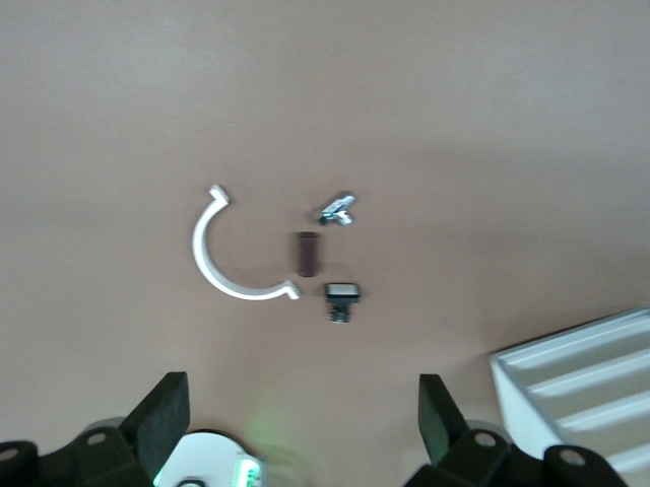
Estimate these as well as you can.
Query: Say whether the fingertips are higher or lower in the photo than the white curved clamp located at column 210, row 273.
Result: lower
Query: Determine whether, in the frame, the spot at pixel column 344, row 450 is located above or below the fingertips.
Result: below
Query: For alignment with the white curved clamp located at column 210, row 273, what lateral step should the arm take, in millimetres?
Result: 159 mm left
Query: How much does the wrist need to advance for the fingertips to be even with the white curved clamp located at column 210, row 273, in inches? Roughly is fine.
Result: 16 in
